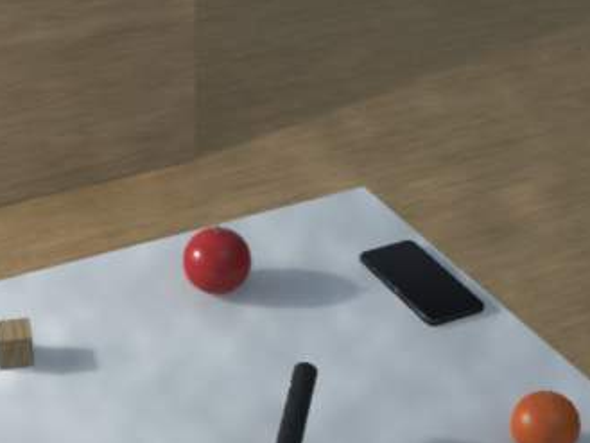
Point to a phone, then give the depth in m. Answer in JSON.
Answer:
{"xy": [422, 282], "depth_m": 1.561}

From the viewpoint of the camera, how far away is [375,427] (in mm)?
1366

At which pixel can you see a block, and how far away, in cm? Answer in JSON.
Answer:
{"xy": [13, 343], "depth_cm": 140.6}

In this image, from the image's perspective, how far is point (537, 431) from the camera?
1.305 meters

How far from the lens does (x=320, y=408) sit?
138.7 centimetres

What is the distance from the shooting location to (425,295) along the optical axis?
154.1cm
